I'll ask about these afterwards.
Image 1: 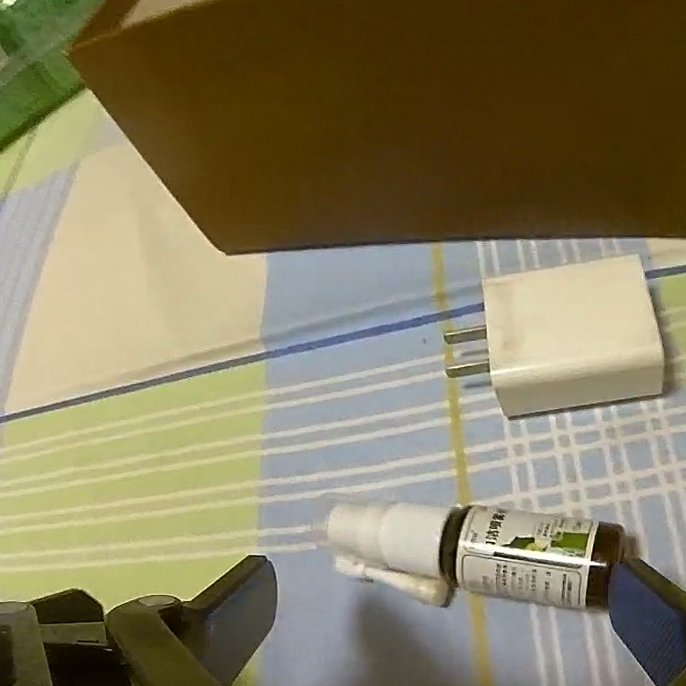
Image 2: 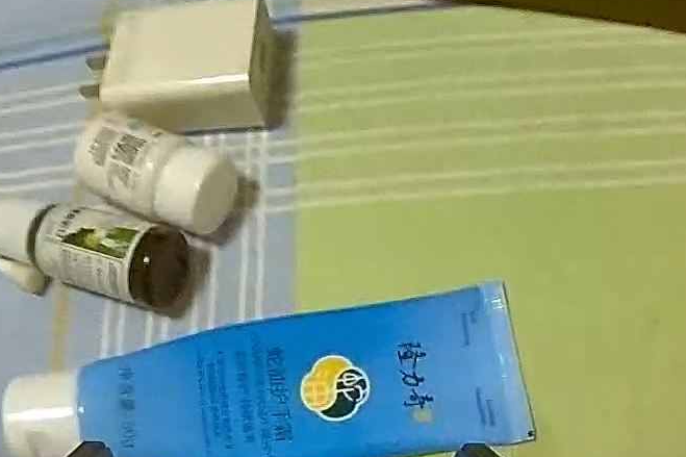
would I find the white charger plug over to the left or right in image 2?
left
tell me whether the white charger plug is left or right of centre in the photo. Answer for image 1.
right
